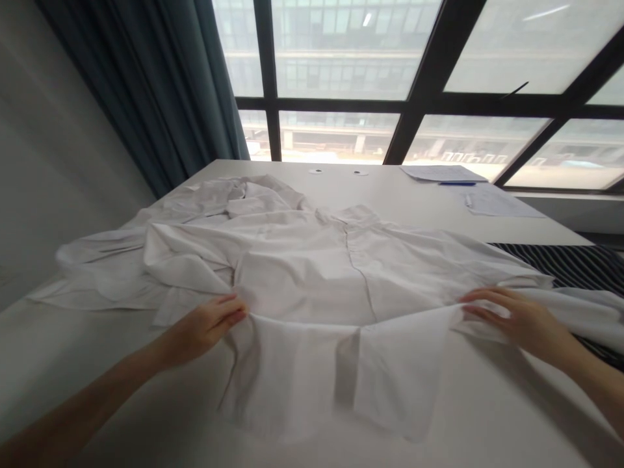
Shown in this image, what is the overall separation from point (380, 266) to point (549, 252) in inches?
15.32

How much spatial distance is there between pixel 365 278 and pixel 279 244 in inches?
7.30

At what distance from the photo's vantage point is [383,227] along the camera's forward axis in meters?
0.55

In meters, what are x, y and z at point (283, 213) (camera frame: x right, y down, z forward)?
(-0.071, -0.069, 0.497)

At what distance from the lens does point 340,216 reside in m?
0.58

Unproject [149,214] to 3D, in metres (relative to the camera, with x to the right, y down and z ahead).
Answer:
(-0.451, -0.070, 0.540)

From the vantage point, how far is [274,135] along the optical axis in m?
1.27

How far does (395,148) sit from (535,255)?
1.16 metres

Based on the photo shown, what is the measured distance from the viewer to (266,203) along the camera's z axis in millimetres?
552

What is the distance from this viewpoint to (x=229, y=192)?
611 millimetres

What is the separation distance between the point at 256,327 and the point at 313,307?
0.389ft

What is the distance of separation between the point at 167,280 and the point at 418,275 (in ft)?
1.55

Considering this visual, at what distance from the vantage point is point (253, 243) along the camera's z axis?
0.39m

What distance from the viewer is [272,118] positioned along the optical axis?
1.18 metres

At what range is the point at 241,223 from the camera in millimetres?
450

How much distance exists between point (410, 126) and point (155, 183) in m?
1.66

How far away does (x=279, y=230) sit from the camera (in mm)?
458

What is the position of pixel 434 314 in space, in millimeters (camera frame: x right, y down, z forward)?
(167, 148, 288)
